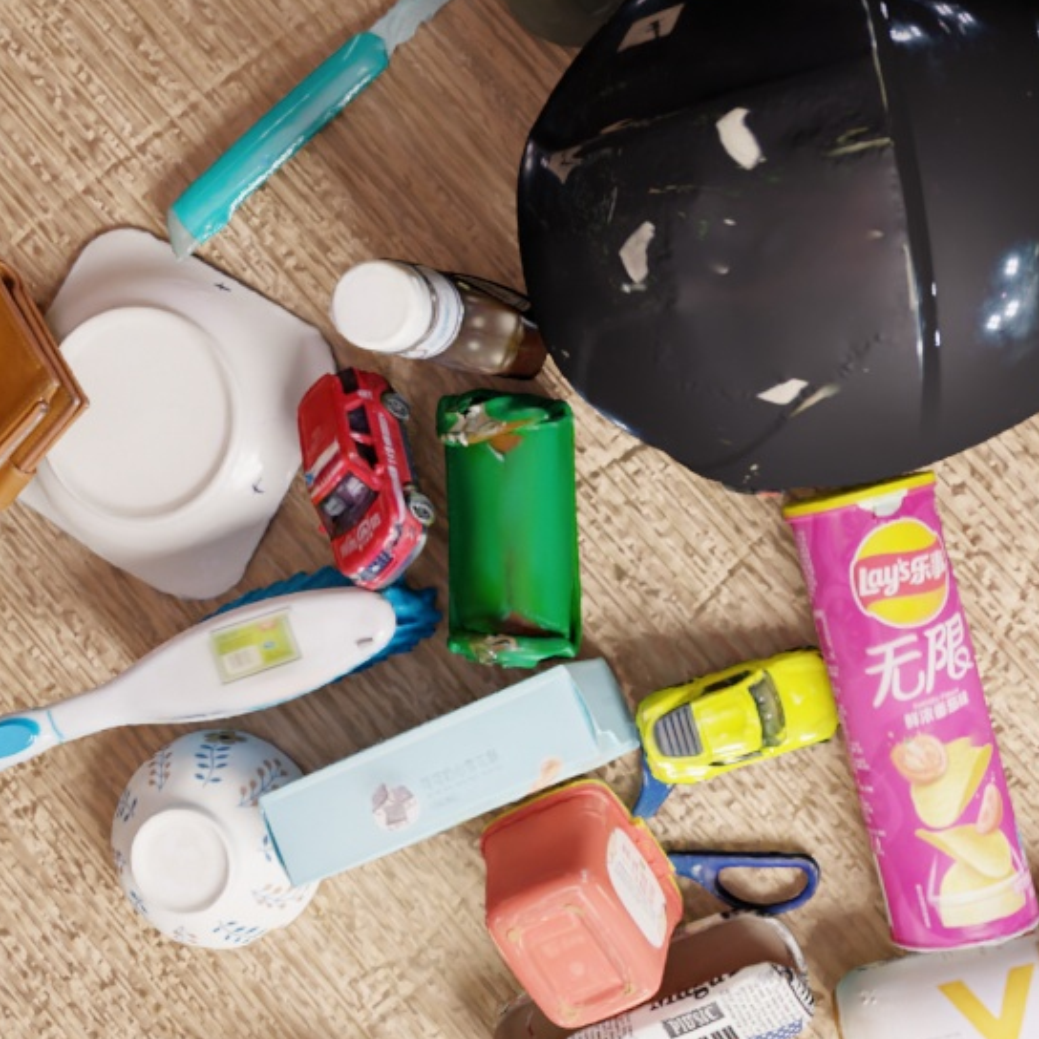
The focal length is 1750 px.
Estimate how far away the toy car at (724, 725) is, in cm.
82.9
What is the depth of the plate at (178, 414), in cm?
90.1
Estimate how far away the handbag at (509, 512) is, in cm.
81.9
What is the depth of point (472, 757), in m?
0.82
